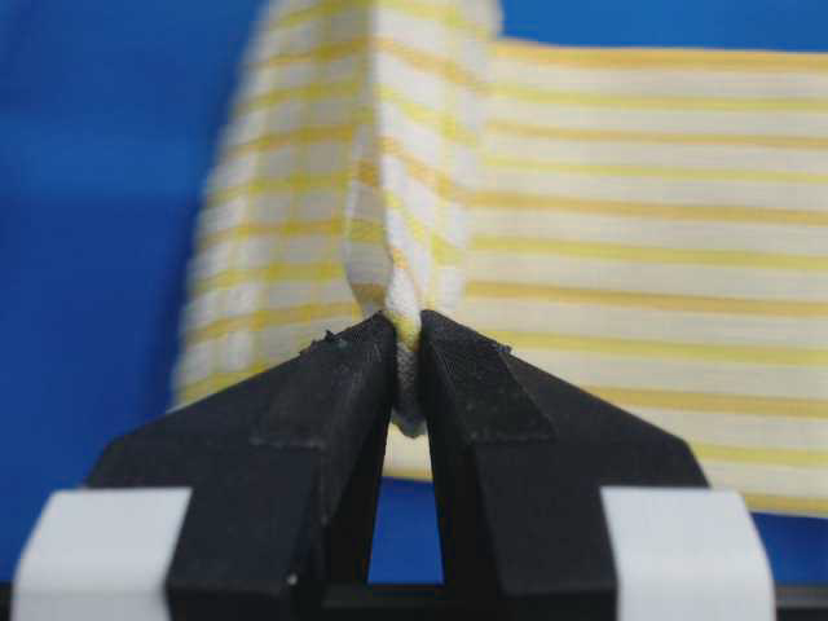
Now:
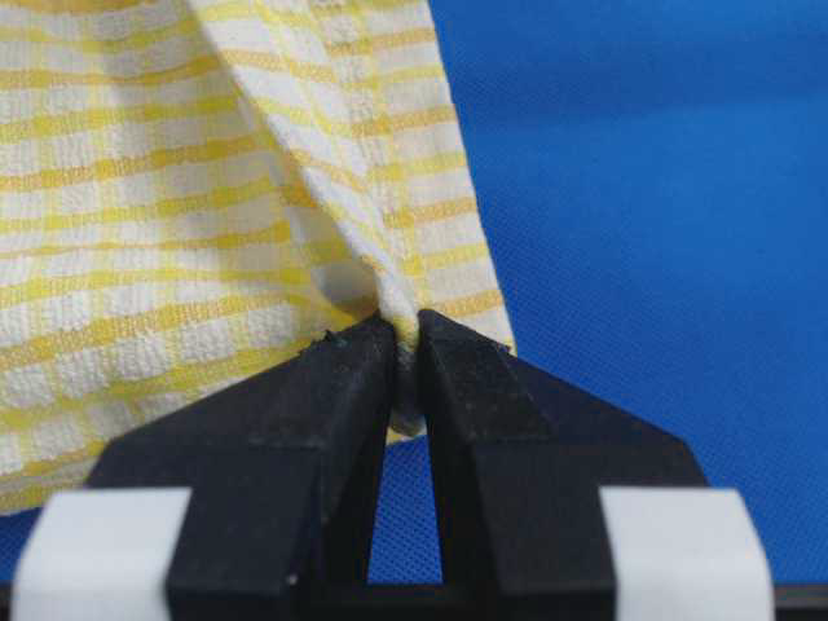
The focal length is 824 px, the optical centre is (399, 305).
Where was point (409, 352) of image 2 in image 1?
moved
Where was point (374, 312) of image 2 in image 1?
moved
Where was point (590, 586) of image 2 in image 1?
on the gripper
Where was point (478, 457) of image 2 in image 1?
on the gripper
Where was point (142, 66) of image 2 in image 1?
out of view
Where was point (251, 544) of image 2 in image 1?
on the gripper
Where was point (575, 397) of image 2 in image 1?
on the gripper
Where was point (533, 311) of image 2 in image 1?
out of view
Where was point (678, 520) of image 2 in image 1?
on the gripper
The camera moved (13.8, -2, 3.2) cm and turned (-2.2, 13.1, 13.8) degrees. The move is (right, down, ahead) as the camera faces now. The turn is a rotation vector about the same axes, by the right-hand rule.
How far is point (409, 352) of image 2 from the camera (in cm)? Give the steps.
Same point in image 1: it moved, so can't triangulate
Depth by eye: about 15.3 cm
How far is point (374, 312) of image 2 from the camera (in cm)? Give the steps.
Same point in image 1: it moved, so can't triangulate
Depth by eye: about 16.6 cm
